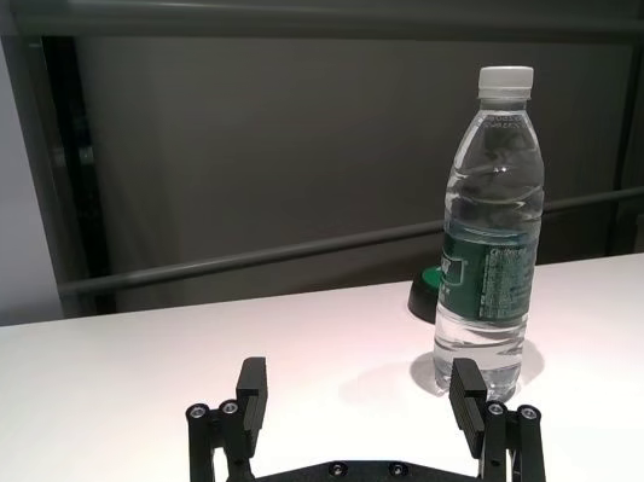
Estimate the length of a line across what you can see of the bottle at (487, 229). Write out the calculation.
True size ≈ 5.6 cm
Opposite edges: (444, 224), (538, 236)
Size in the image = √((538 − 444)² + (236 − 224)²) = 95 px
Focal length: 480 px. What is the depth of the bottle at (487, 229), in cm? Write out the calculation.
Distance from the camera = focal length × true size / size in the image = 480 × 5.6 / 95 = 28.3 cm
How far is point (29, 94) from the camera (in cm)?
50.5
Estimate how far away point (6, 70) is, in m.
0.402
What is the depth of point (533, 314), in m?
0.453
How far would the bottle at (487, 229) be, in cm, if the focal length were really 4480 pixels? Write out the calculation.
Distance from the camera = focal length × true size / size in the image = 4480 × 5.6 / 95 = 264.1 cm
